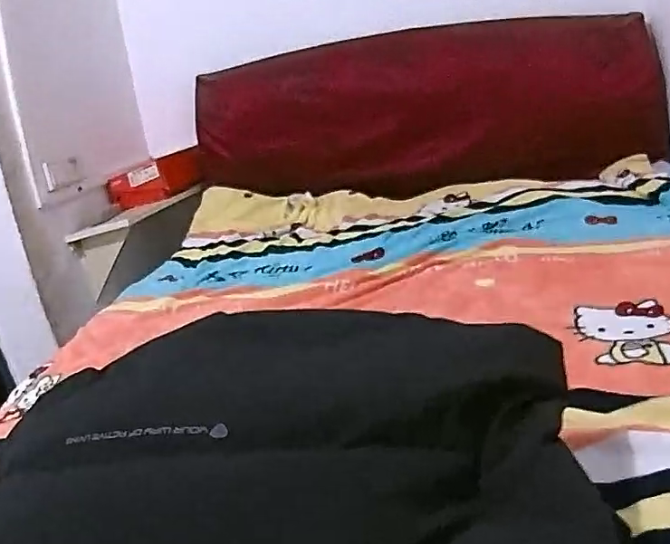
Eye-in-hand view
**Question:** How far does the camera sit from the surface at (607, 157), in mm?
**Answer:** roughly 1529 mm

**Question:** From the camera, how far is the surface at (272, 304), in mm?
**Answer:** roughly 1039 mm

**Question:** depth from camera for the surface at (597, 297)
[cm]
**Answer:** roughly 79.5 cm

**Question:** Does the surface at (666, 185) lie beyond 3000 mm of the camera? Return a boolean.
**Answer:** false

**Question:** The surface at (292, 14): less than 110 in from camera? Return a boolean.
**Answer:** true

